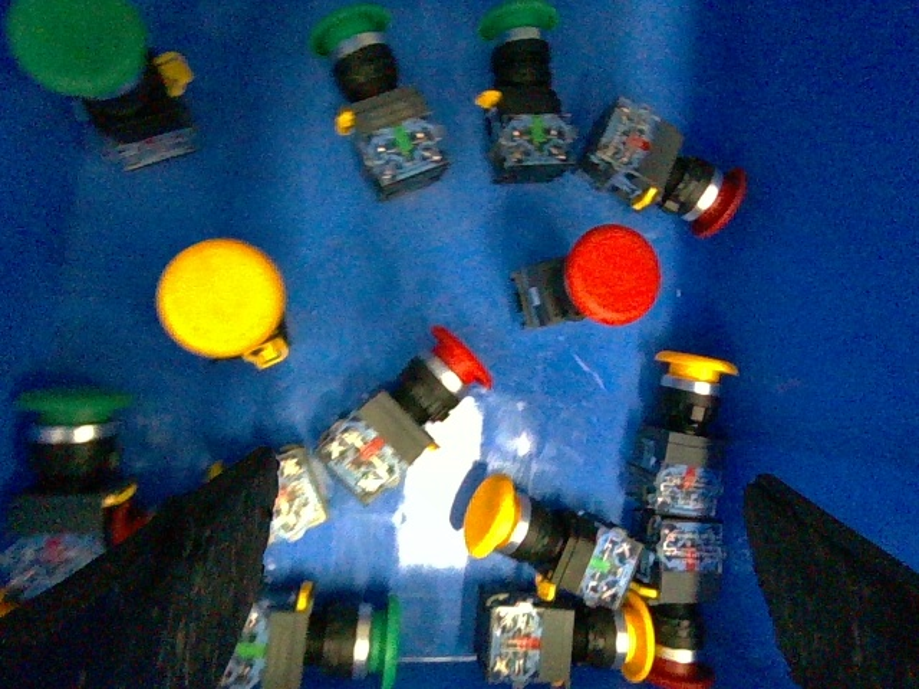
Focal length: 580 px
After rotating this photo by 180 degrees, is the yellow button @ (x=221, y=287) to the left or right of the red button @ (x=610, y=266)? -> right
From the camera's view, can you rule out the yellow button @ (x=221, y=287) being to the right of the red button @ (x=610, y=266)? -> yes
